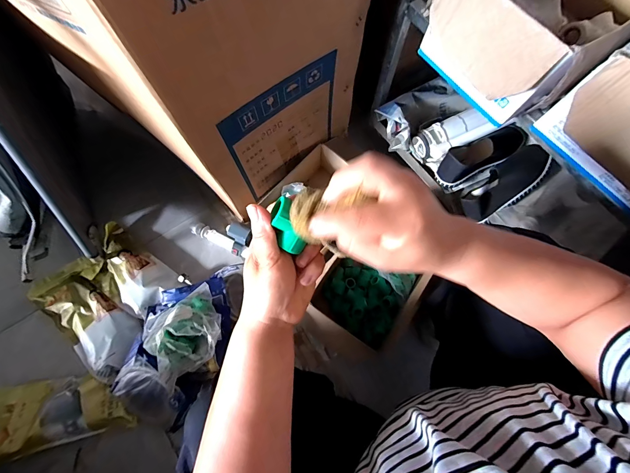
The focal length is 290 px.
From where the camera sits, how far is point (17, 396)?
699mm

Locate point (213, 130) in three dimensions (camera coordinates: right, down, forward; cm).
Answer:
(-18.5, -19.1, 53.3)

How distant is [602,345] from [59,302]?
1034mm

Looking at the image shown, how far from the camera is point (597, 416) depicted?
0.227 meters

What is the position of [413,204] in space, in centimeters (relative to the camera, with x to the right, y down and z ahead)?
(6.7, -2.2, 20.0)

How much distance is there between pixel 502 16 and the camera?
0.380 meters

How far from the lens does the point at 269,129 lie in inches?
25.31

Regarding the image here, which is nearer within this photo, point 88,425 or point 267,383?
point 267,383

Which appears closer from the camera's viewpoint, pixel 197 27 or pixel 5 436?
pixel 197 27

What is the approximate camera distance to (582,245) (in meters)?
0.702

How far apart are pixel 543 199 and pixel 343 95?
579 mm

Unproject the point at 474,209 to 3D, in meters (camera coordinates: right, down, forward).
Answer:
(0.413, -0.070, 0.759)

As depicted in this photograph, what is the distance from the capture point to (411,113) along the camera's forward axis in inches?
32.72

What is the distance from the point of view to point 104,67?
0.396 metres

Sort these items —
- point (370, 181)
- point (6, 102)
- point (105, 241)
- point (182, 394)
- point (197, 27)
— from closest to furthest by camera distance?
point (370, 181), point (197, 27), point (6, 102), point (182, 394), point (105, 241)

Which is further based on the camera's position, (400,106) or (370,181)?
(400,106)

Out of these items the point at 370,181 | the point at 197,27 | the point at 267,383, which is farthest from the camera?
the point at 197,27

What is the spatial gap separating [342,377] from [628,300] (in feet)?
2.023

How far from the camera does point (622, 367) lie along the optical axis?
0.753 ft

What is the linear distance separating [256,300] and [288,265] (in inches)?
1.68

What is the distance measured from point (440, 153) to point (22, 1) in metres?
0.849

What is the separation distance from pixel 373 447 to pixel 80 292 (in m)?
0.809

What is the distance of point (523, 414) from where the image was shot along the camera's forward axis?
0.243m
